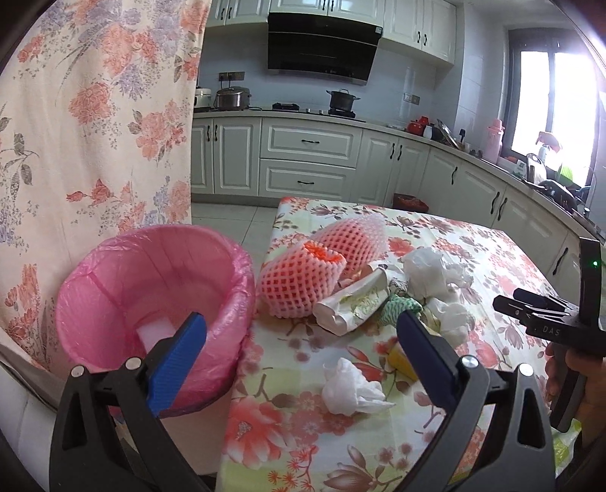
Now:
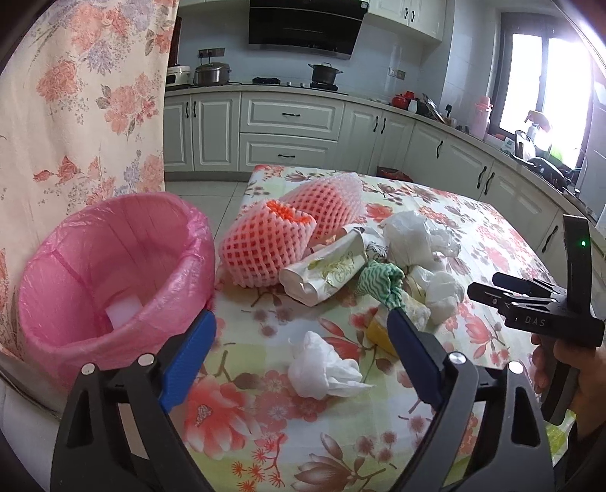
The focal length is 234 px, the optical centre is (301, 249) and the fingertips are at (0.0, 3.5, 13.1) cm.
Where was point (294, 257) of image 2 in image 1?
[326, 292]
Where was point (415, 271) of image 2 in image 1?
[431, 303]
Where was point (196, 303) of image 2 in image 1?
[241, 333]
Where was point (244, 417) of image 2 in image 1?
[281, 431]
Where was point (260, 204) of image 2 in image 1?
[293, 241]
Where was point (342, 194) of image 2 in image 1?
[368, 234]
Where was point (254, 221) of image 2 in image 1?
[293, 260]
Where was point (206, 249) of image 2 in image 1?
[250, 284]
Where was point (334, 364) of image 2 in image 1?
[362, 385]
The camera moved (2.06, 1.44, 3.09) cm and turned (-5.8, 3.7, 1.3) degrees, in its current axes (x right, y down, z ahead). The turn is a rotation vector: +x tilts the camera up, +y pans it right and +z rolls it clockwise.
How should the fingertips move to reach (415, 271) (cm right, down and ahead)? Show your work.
In image 1: (431, 303)
Lens distortion: too large to triangulate
Estimated depth ~ 28.7 cm
Right of the camera ~ 15.3 cm
Down from the camera ~ 3.0 cm
Offset = (right, down, depth) - fingertips = (15.3, 3.0, 28.7) - (0.0, 3.5, 13.1) = (15.3, -0.5, 15.6) cm
Between the fingers? no
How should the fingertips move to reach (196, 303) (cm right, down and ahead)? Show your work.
In image 1: (241, 333)
Lens distortion: too large to triangulate
Estimated depth ~ 18.5 cm
Right of the camera ~ -9.1 cm
Down from the camera ~ 4.7 cm
Offset = (right, down, depth) - fingertips = (-9.1, 4.7, 18.5) - (0.0, 3.5, 13.1) = (-9.1, 1.2, 5.4) cm
Between the fingers? no
